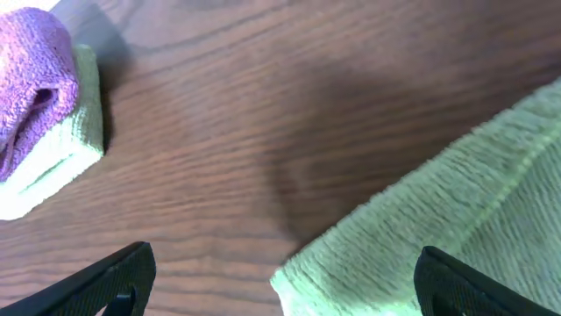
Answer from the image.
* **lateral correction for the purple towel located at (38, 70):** Left
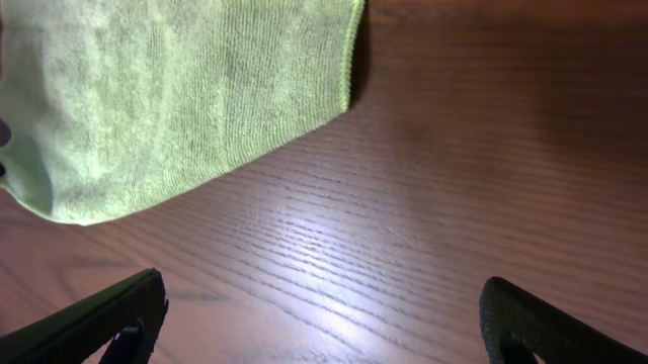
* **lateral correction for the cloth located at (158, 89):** Left
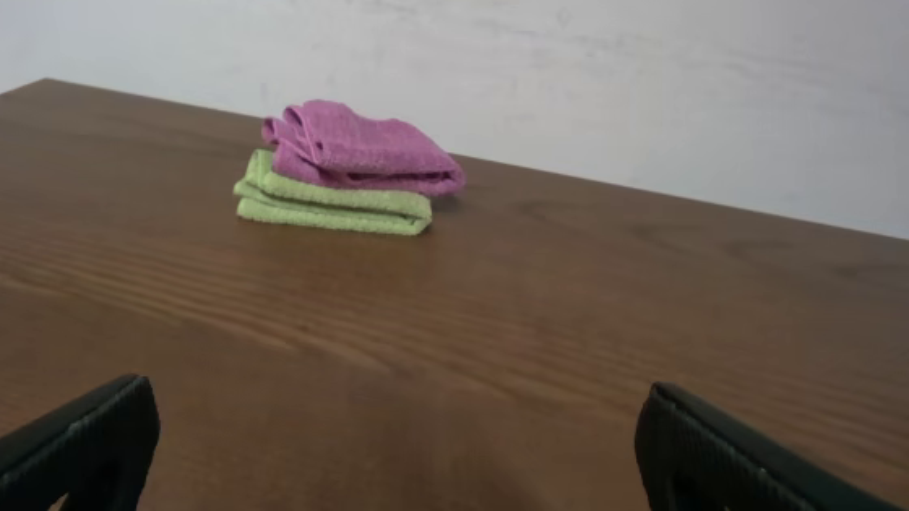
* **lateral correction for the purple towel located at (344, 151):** Left
